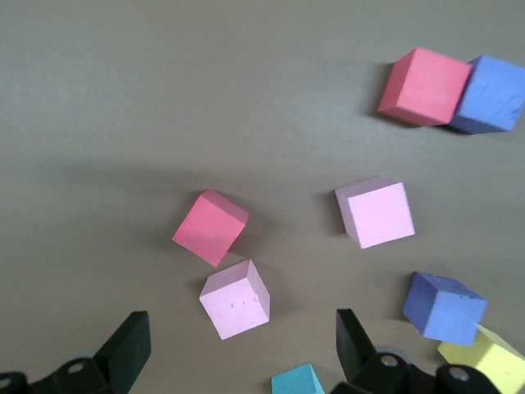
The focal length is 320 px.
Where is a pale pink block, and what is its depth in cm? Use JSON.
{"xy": [234, 297], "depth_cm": 35.9}
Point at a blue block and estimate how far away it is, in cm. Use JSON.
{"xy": [445, 311], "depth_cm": 35.6}
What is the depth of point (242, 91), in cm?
38.1
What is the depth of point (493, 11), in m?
0.362
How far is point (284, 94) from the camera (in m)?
0.381
